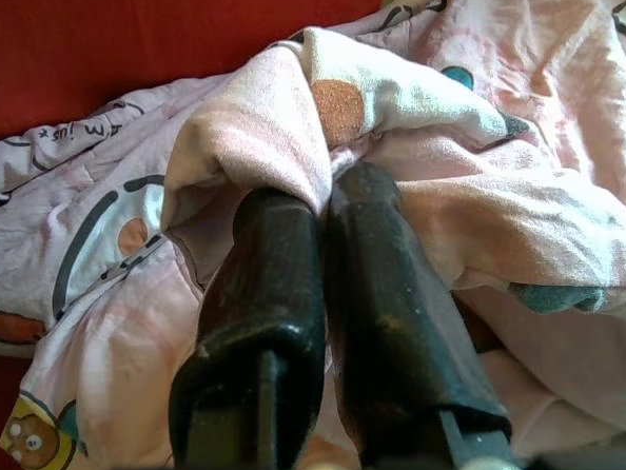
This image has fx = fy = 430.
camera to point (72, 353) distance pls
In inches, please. About 14.2 inches.
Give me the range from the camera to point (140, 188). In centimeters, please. I'd estimate 38.0 centimeters.
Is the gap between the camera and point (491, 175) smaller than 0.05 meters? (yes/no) No
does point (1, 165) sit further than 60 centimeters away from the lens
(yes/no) No
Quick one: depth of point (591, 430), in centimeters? 27.0 centimeters from the camera.
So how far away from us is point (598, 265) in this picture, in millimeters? It's roughly 90 millimeters from the lens.
